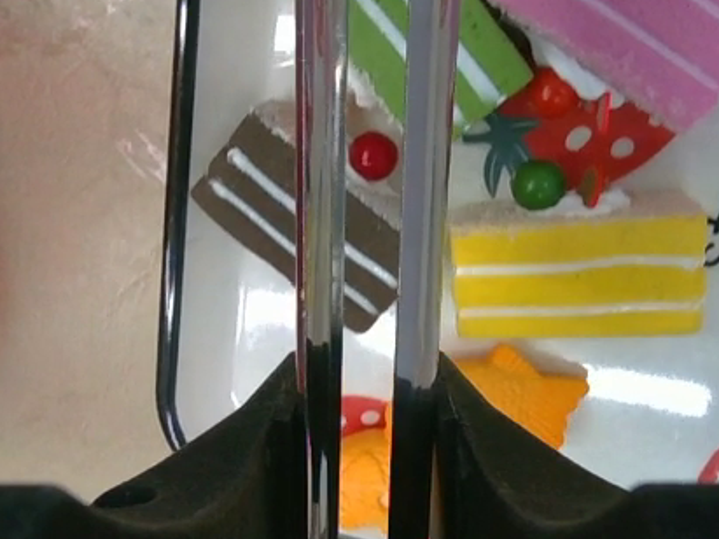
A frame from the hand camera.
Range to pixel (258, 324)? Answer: 23.3 centimetres
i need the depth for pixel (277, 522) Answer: 8.5 centimetres
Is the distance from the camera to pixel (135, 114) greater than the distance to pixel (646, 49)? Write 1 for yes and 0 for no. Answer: 1
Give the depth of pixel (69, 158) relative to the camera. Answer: 23.1 centimetres
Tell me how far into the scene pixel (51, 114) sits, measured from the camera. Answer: 22.7 centimetres
